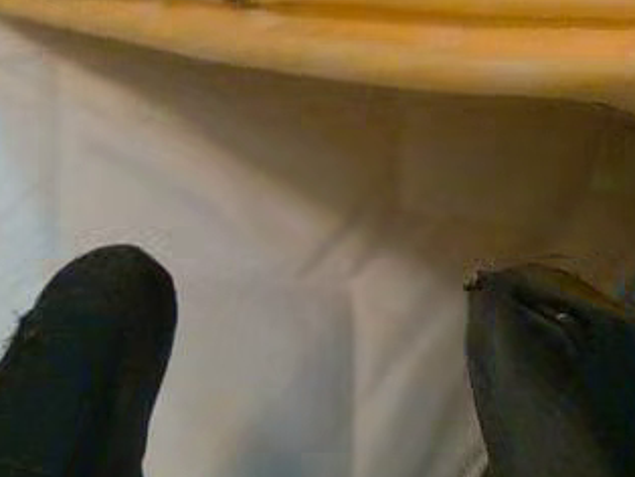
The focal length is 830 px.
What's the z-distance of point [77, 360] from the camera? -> 7.2 cm
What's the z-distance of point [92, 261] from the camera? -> 9.1 cm
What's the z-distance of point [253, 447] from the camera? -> 21.1 cm
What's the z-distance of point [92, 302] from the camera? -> 8.2 cm
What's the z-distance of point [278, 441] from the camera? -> 21.6 cm
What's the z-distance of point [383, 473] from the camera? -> 23.6 cm
